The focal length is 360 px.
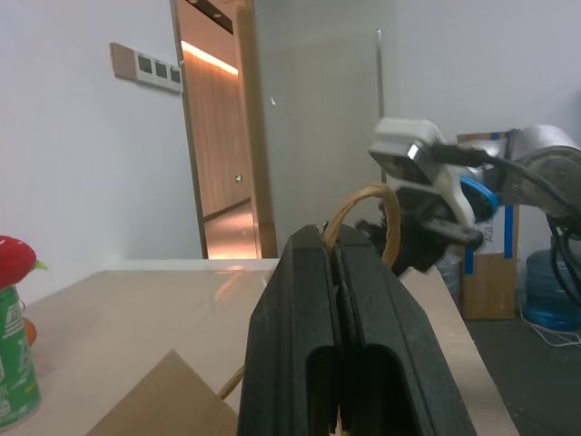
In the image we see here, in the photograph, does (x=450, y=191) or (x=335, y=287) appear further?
(x=450, y=191)

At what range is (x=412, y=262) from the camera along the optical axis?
10.53 inches

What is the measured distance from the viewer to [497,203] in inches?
10.96

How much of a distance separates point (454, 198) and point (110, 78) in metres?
0.94

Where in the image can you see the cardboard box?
[487,273]

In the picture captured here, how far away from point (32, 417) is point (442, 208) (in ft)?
1.48

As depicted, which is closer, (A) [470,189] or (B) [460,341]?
(A) [470,189]

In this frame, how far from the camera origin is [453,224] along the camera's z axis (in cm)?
25.1

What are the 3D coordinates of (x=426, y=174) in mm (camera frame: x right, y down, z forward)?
(88, -29, 233)

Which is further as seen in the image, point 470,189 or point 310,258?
point 470,189

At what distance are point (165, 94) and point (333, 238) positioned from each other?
1197 millimetres

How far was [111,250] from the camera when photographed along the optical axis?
35.06 inches

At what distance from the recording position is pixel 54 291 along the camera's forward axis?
0.75m

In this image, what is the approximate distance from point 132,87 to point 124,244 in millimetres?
433

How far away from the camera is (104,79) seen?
894mm

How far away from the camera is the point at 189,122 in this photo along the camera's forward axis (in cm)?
126.4

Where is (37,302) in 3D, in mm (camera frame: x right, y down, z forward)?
(-505, 164, 706)

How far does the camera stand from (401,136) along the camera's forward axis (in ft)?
0.75
